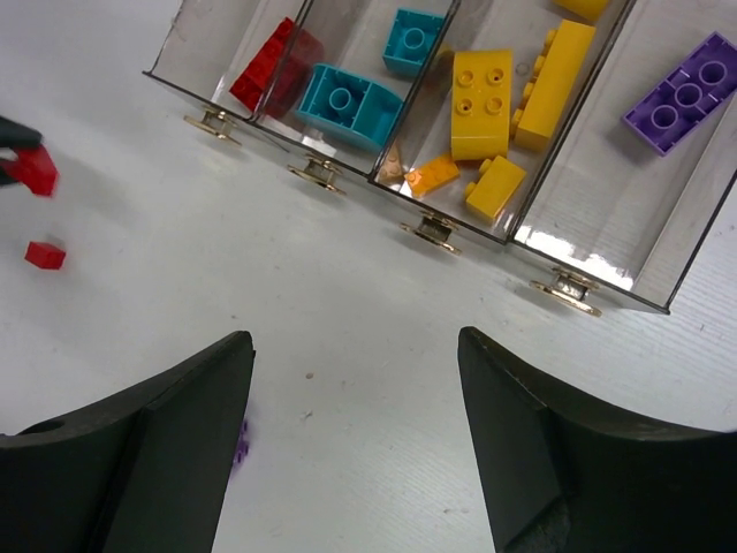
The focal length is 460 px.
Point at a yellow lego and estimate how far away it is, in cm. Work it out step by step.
Pixel: (481, 74)
Endpoints: (481, 52), (481, 159)
Size in the image = 159 - 52 = 107 px
Physical size ≈ 5.8 cm
Distance from the camera = focal length × physical size / size in the image = 460 × 5.8 / 107 = 24.9 cm
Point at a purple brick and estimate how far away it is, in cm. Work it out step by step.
Pixel: (703, 83)
Endpoints: (670, 74), (709, 115)
Size in the image = √((709 - 670)² + (115 - 74)²) = 57 px
Physical size ≈ 3.1 cm
Distance from the camera = focal length × physical size / size in the image = 460 × 3.1 / 57 = 25.0 cm
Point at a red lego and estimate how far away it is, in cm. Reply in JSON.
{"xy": [42, 254], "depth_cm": 35.1}
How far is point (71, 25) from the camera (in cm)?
36.7
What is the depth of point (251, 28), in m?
0.328
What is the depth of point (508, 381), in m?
0.096
